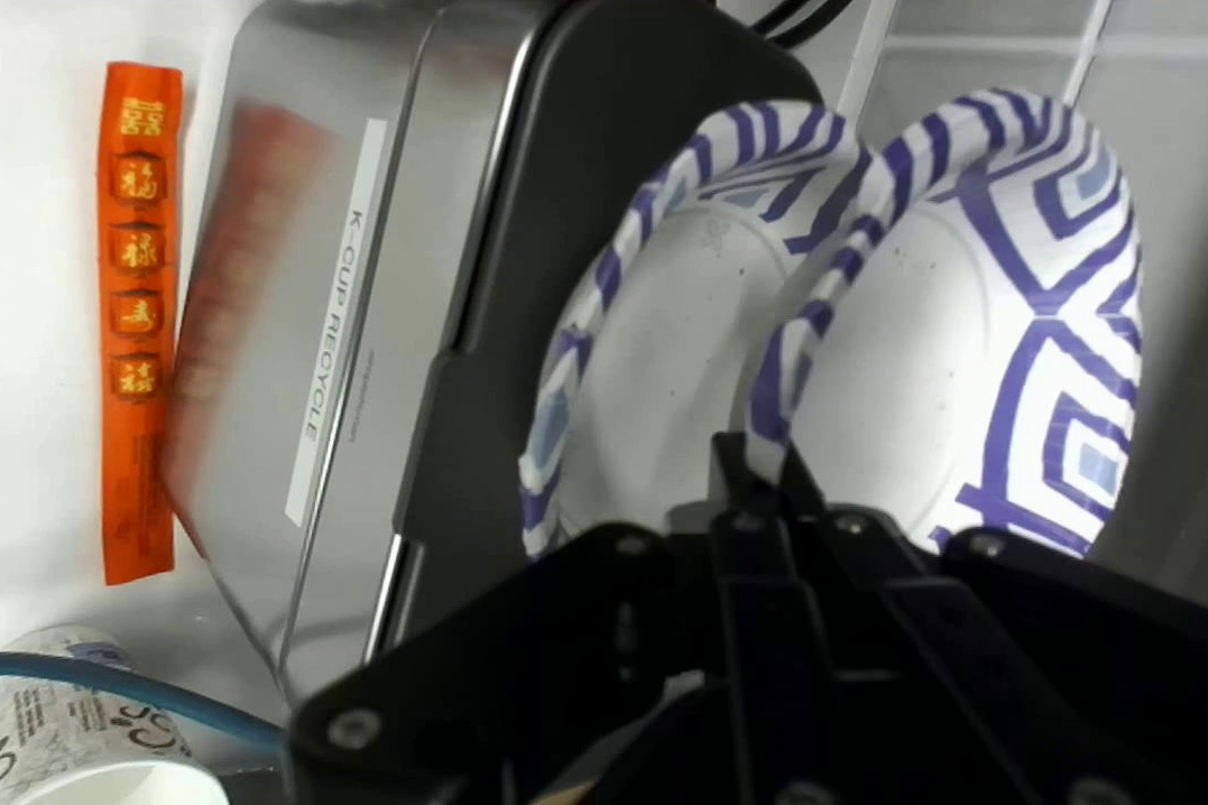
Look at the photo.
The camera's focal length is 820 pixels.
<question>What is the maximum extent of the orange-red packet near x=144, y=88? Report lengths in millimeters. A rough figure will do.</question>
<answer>222</answer>
